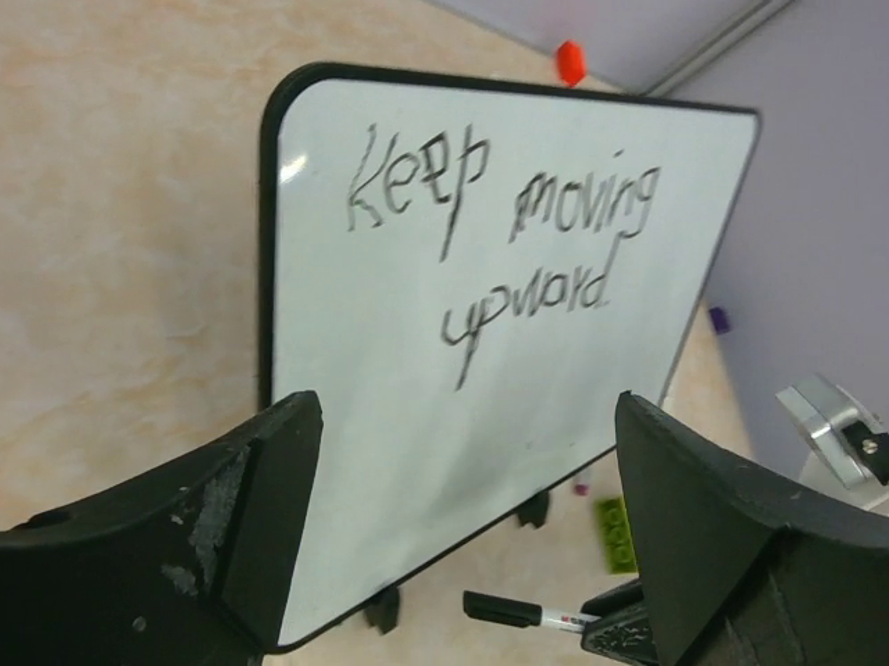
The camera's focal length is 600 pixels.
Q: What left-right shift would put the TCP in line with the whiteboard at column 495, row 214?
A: 16 millimetres to the right
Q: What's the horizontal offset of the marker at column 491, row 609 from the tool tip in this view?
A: 15 millimetres to the right
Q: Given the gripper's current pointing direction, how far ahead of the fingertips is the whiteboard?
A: 151 millimetres
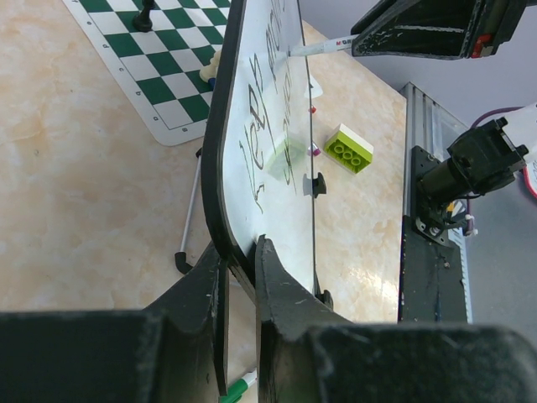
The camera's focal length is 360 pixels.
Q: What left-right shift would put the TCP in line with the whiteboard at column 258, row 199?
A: 7 millimetres to the right
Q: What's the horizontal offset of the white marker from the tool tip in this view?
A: 76 millimetres to the right
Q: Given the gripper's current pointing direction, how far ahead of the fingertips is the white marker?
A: 211 millimetres
